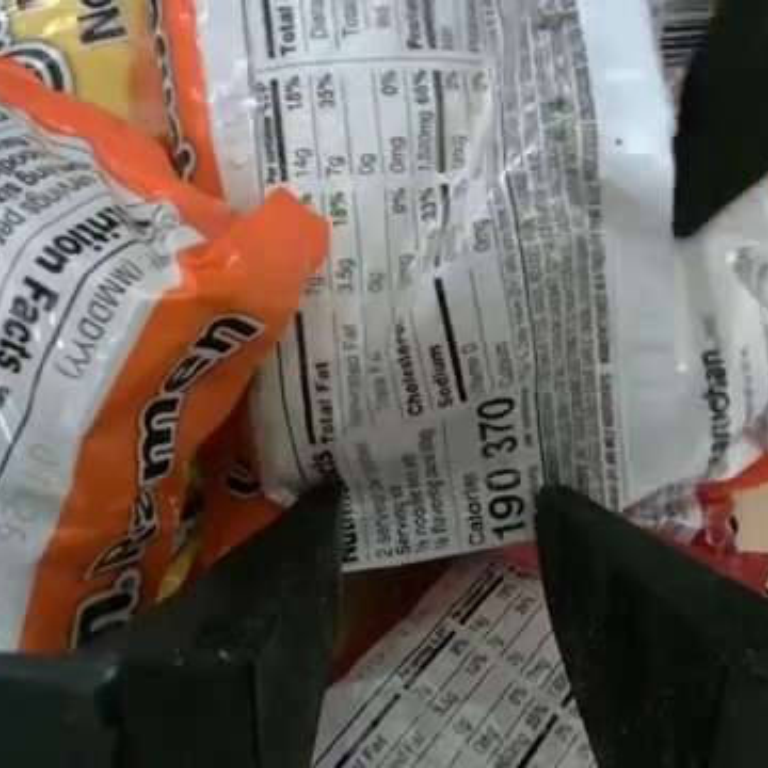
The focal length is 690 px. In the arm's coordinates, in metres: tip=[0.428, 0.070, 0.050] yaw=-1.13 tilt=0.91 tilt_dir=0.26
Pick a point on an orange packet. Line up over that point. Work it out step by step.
Orange packet: pixel (515, 318)
Where the gripper would land: (428, 521)
Offset right in the image ~ 0.007 m
Offset up in the image ~ 0.024 m
Image right, in the arm's axes = (cos(yaw), sin(yaw)) = (cos(-1.13), sin(-1.13)) = (0.427, -0.904)
Image up, in the arm's axes = (-sin(yaw), cos(yaw)) = (0.904, 0.427)
Move = offset right * image right + offset up * image up = 0.007 * (0.427, -0.904) + 0.024 * (0.904, 0.427) = (0.025, 0.004) m
New position = tip + move = (0.428, 0.070) + (0.025, 0.004) = (0.453, 0.074) m
Length of the move = sqrt(0.025**2 + 0.004**2) = 0.025 m
Lined up before moving (within 0.02 m)? 0.025 >= 0.02, so no
